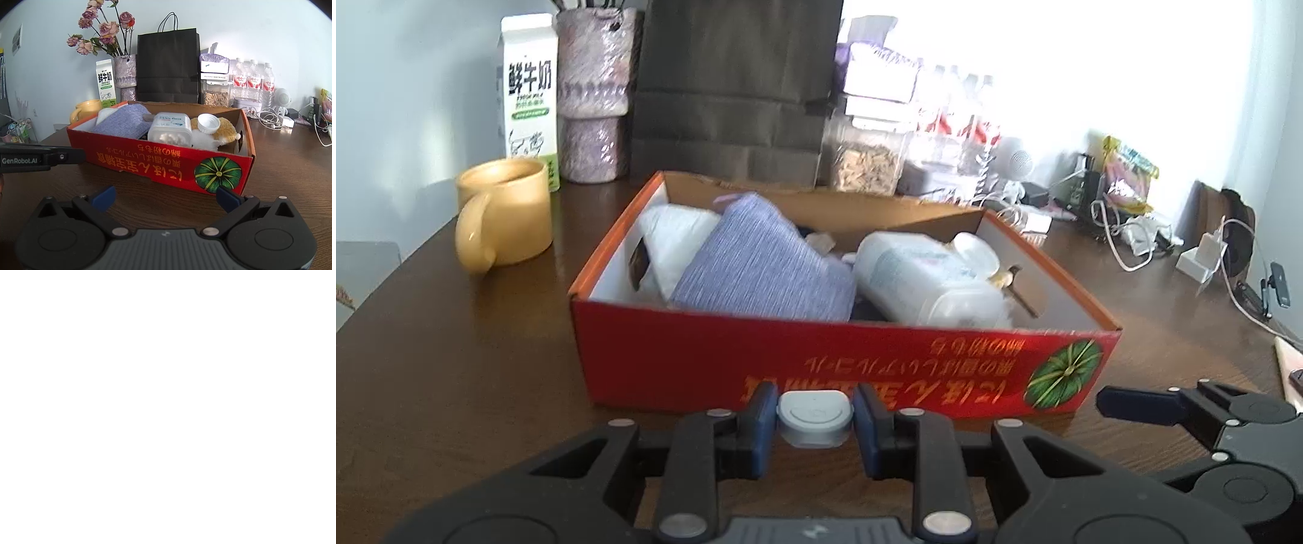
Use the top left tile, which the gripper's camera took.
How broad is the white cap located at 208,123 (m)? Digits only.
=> 0.041
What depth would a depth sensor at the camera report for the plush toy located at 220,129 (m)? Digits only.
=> 0.278
